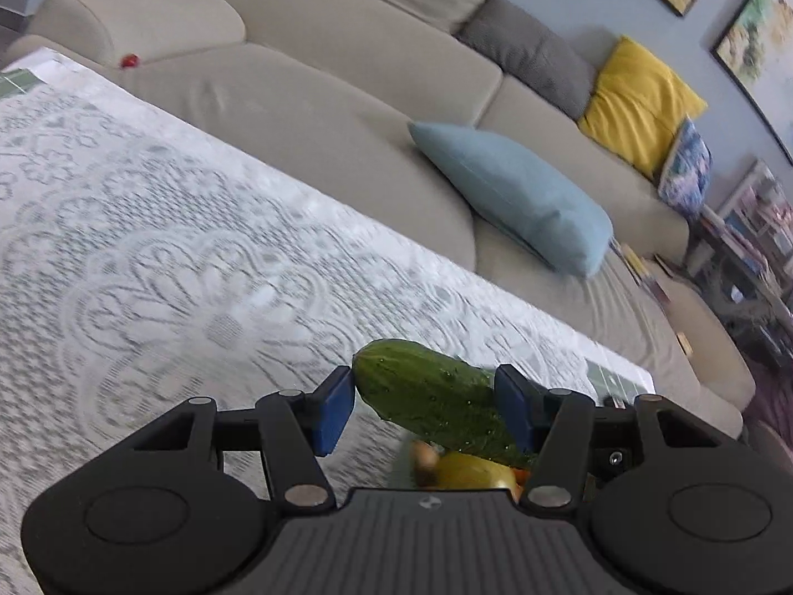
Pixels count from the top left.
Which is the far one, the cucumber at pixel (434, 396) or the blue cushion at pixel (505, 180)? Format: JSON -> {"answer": "blue cushion"}
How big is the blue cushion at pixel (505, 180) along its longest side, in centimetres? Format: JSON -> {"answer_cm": 43.7}
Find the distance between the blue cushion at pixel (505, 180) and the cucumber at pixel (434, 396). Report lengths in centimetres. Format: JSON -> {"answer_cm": 65.2}
